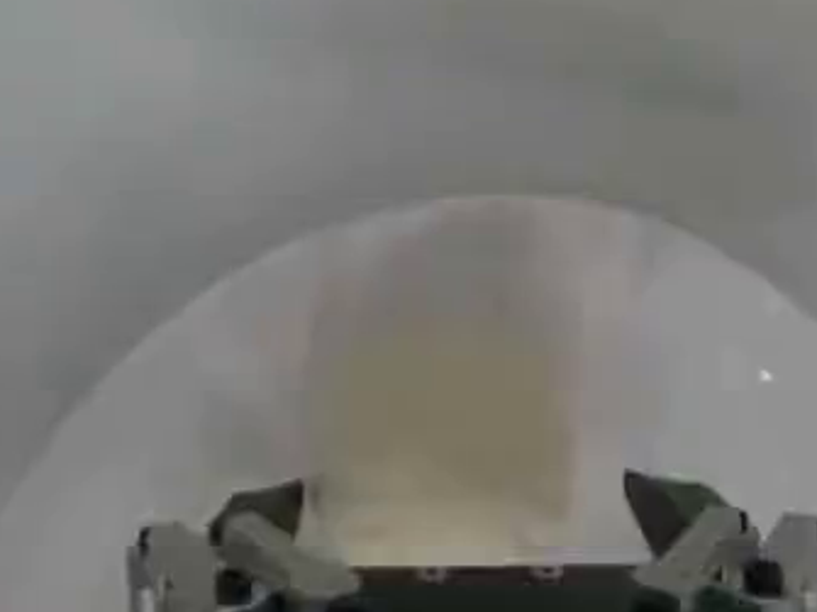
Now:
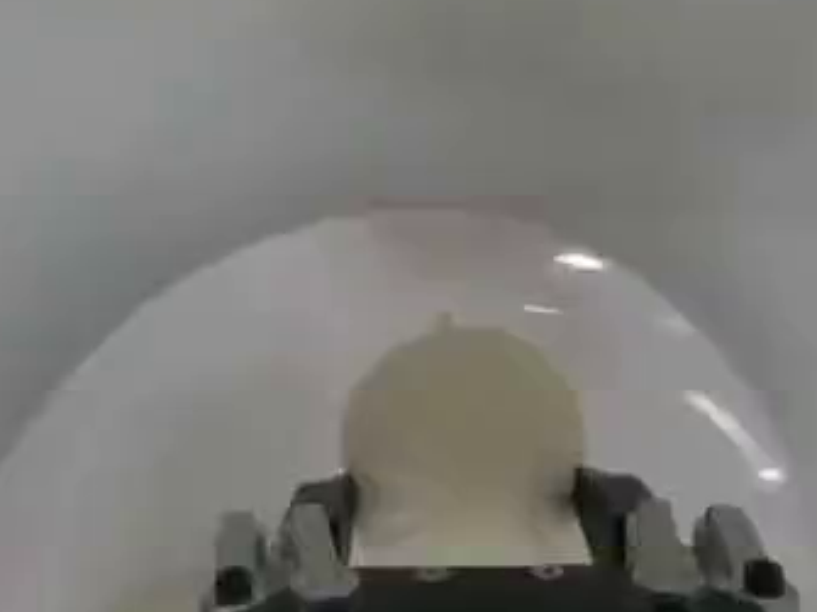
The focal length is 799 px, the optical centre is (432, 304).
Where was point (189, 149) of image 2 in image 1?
[253, 106]
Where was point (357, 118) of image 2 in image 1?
[450, 79]
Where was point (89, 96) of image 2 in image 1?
[138, 37]
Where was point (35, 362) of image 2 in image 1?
[64, 352]
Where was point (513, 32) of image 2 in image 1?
out of view
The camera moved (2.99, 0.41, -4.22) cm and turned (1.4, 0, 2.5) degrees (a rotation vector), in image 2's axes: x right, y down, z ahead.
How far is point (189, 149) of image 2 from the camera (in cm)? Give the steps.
Same point in image 1: (253, 106)
Lens distortion: small
Without the rotation = (253, 106) rotated by (-1.4, 0, -2.5) degrees = (246, 135)
Parallax in x = 246 − 189 = 57 px
Pixels from centre = 246 − 432 = -186 px
Depth = (focal length × move right − pixels from centre × move ahead) / parallax = (799 × 2.99 − (-186) × (-4.22)) / 57 = (2389.01 − 784.92) / 57 = 1604.09 / 57 = 28.1 cm
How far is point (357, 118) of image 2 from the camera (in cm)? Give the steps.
Same point in image 1: (450, 79)
Lens distortion: small
Without the rotation = (450, 79) rotated by (-1.4, 0, -2.5) degrees = (441, 99)
Parallax in x = 441 − 357 = 84 px
Pixels from centre = 441 − 432 = 9 px
Depth = (focal length × move right − pixels from centre × move ahead) / parallax = (799 × 2.99 − 9 × (-4.22)) / 84 = (2389.01 − (-37.98)) / 84 = 2426.99 / 84 = 28.9 cm
